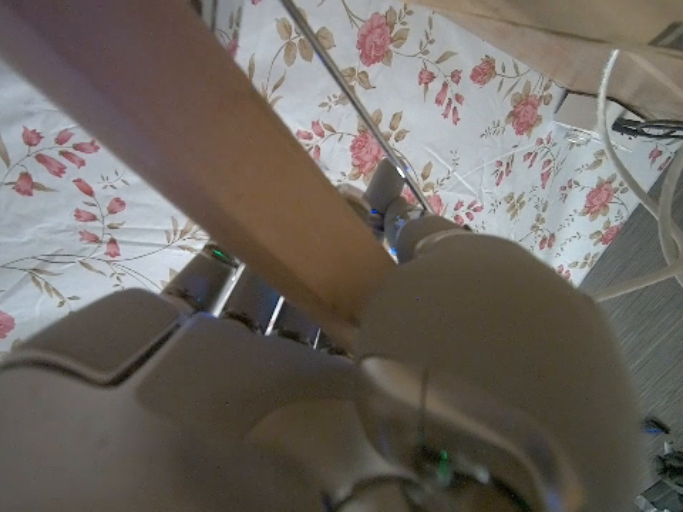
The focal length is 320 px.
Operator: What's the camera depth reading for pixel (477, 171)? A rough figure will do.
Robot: about 56cm
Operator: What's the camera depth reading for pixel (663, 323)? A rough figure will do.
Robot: about 146cm
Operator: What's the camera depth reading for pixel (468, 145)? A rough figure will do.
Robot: about 53cm
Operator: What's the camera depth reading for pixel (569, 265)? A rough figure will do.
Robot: about 83cm
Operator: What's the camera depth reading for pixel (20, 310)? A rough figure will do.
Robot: about 36cm
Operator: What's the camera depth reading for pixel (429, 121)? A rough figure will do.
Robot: about 48cm
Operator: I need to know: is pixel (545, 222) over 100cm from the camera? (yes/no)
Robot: no
